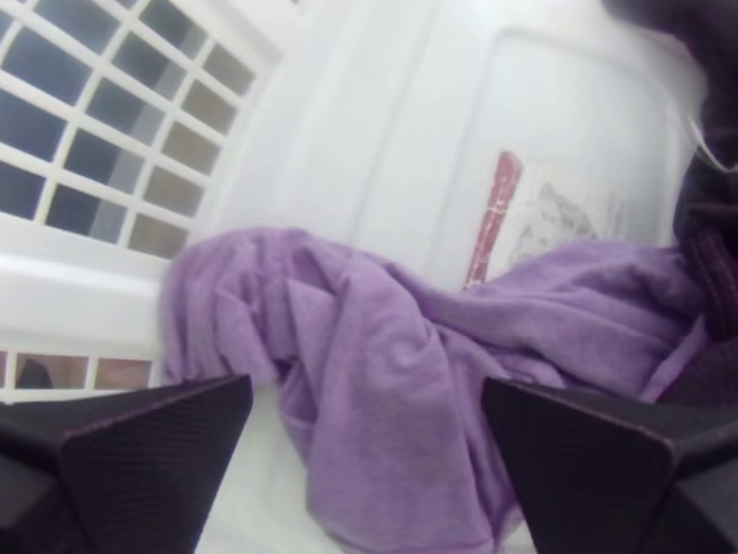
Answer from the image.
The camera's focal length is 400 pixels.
(1) Would you say the surface at [335, 96] sits under 79 mm away from the camera? (Y/N)
Solution: N.
(2) Which one's further back, the surface at [615, 12] or the surface at [238, 356]? Reply in plain English.
Solution: I'd go with the surface at [615, 12].
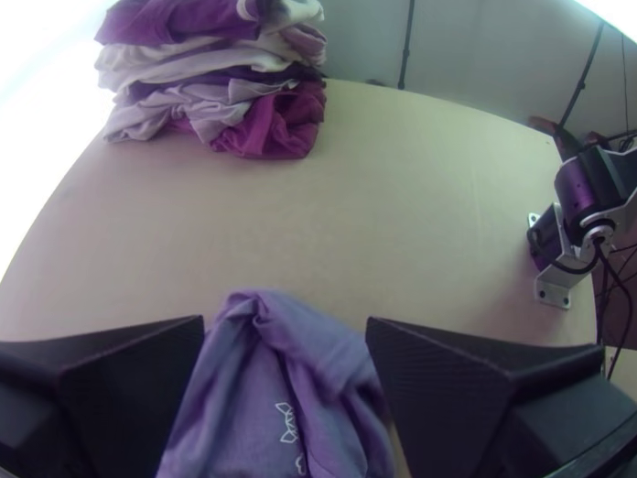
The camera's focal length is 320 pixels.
(3) Would you say the shirt at pixel [242, 421] sits under 100 mm away from the camera? (Y/N)
Solution: N.
(4) Which one's further back, the surface at [187, 325] or the surface at [164, 14]? Reply in plain English.
Solution: I'd go with the surface at [164, 14].
